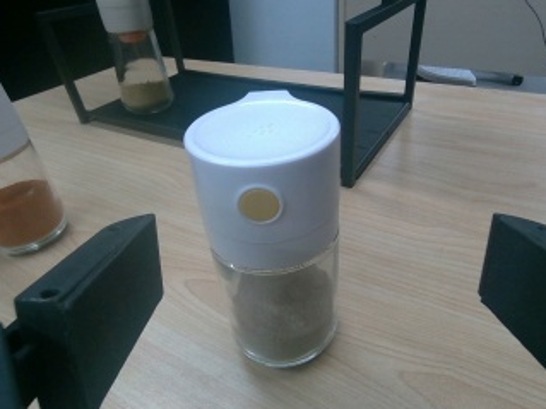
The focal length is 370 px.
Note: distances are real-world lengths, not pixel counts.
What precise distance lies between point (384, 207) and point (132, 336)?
0.296 metres

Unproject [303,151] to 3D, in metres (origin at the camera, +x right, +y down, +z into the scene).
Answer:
(0.012, -0.020, 0.138)

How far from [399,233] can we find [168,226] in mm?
207

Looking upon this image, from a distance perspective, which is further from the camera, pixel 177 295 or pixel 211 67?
pixel 211 67

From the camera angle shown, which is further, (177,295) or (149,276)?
(177,295)

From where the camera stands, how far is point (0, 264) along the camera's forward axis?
12.77 inches

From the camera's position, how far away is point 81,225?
0.358 meters

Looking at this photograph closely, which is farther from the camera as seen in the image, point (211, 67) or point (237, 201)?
point (211, 67)

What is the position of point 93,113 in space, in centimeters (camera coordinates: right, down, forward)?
(-27.2, -13.8, 57.5)

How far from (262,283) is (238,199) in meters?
0.049

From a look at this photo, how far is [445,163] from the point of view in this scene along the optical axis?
0.402m

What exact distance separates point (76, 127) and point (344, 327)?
1.687 feet

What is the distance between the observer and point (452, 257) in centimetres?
28.5

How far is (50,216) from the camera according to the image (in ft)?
1.083

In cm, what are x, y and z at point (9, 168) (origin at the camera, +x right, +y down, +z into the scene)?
(-20.0, -2.7, 29.0)

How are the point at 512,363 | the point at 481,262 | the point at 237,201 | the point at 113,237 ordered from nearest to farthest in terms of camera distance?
the point at 113,237, the point at 237,201, the point at 512,363, the point at 481,262

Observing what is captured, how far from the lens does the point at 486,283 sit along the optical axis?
3.58 inches

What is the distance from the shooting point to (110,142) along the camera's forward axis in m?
0.512

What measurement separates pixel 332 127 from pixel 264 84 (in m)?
0.496

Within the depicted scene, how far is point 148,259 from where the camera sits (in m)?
0.090

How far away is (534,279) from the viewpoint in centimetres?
7.5

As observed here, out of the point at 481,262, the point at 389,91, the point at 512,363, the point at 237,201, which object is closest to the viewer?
the point at 237,201

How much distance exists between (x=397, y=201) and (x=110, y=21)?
0.412m
